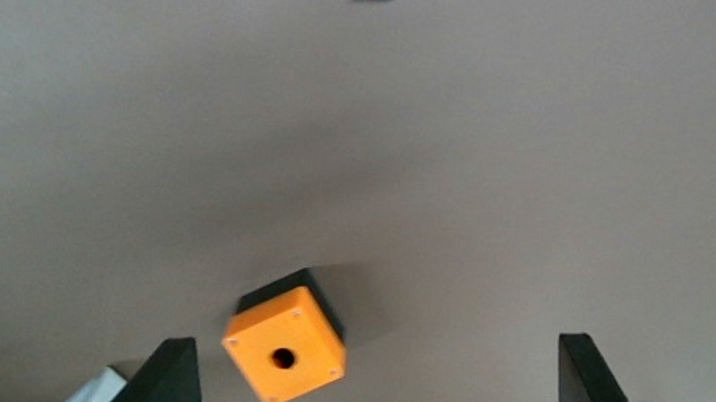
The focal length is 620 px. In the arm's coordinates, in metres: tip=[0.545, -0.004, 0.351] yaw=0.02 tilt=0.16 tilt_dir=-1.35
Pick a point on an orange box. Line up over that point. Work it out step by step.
Orange box: pixel (282, 339)
Where the gripper would land: (386, 79)
Error right in the picture ≈ -0.088 m
Error up in the picture ≈ -0.202 m
Picture right, in the arm's axes = (cos(yaw), sin(yaw)) = (cos(0.02), sin(0.02)) = (1.000, 0.020)
Picture up, in the arm's axes = (-sin(yaw), cos(yaw)) = (-0.020, 1.000)
Move = error right × picture right + error up × picture up = -0.088 × (1.000, 0.020) + (-0.202) × (-0.020, 1.000) = (-0.084, -0.204) m
New position = tip + move = (0.545, -0.004) + (-0.084, -0.204) = (0.461, -0.208) m
Length of the move = √((-0.084)² + (-0.204)²) = 0.221 m
Lined up before moving (within 0.02 m)? 0.221 ≥ 0.02, so no
